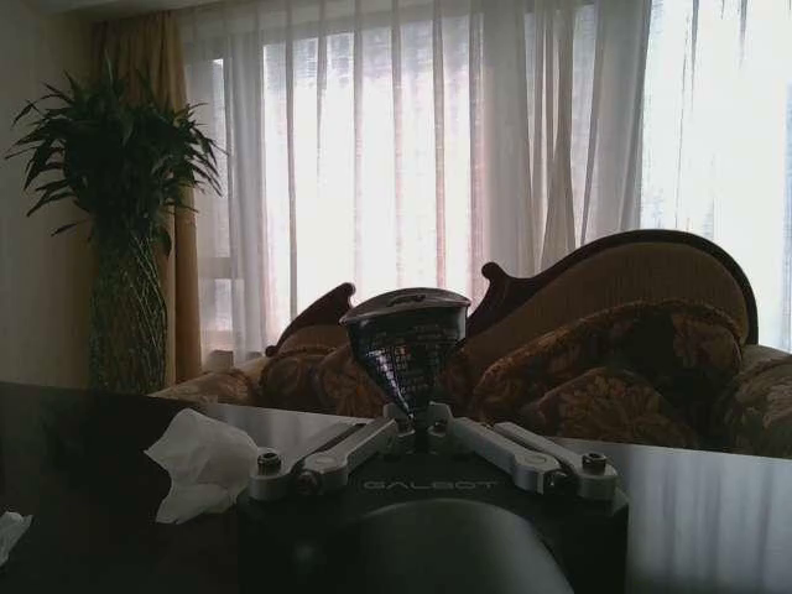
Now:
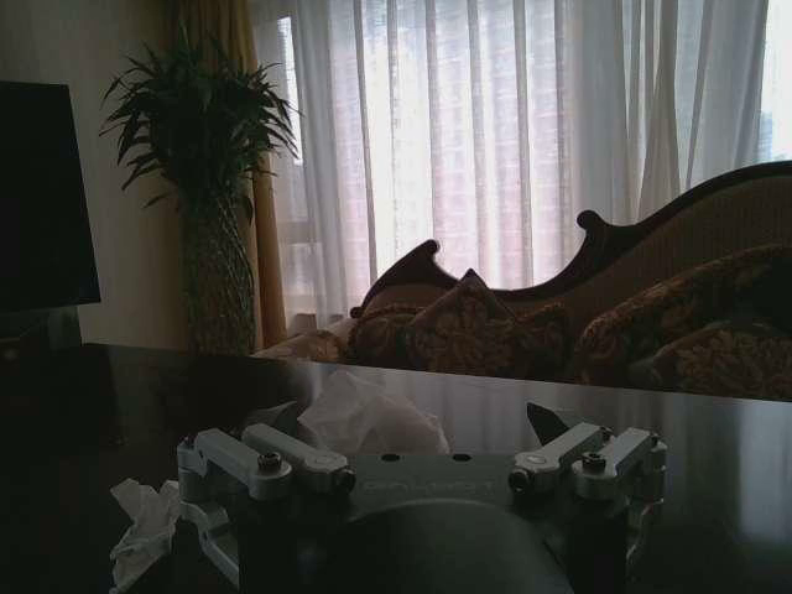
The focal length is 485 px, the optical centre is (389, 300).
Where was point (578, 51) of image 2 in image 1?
[489, 118]
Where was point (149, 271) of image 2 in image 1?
[53, 301]
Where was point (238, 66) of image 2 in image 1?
[165, 101]
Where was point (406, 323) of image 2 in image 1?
[317, 363]
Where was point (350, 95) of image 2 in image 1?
[279, 139]
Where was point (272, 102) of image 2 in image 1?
[198, 139]
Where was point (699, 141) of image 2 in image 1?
[591, 206]
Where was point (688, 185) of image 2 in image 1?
[582, 243]
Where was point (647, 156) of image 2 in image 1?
[548, 216]
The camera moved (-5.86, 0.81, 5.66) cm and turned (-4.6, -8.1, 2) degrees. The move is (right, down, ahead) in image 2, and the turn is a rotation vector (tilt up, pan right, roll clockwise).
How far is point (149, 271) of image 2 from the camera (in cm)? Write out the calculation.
Match in image 1: (53, 301)
Lens distortion: small
Corrected for the turn = (53, 301) rotated by (4.6, 8.1, -2) degrees = (145, 273)
Parallax in x = 145 - 149 = -4 px, too small to triangulate
Depth: about 266.2 cm
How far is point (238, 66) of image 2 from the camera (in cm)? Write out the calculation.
Match in image 1: (165, 101)
Lens distortion: small
Corrected for the turn = (165, 101) rotated by (4.6, 8.1, -2) degrees = (230, 73)
Parallax in x = 230 - 238 = -8 px, too small to triangulate
Depth: about 252.8 cm
